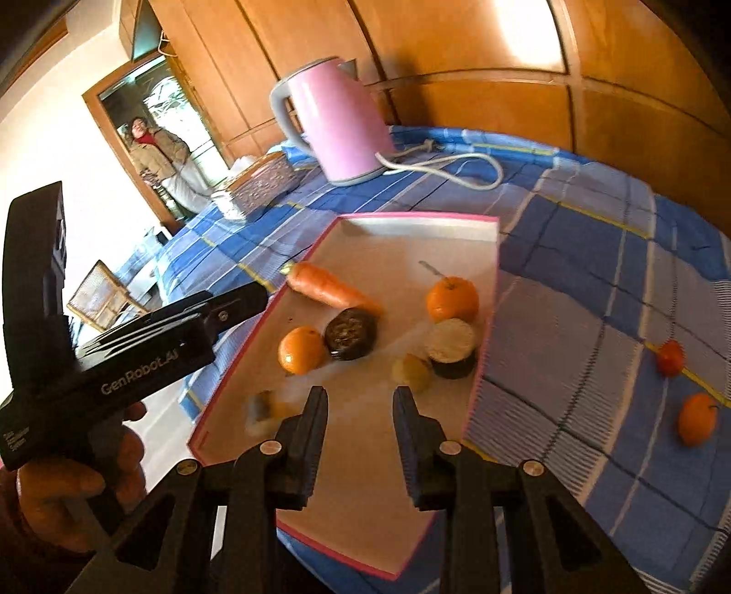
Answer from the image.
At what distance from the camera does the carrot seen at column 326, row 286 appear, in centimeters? Approximately 24.9 cm.
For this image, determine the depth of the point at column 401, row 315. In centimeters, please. Roughly 24.0 cm from the viewpoint.
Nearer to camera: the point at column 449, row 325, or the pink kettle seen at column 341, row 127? Should be the point at column 449, row 325.
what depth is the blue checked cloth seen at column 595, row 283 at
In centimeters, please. Looks like 20.0 cm.
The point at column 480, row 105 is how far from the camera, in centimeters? Around 39.3 cm.
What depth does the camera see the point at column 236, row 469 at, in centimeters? Maybe 6.2 cm.
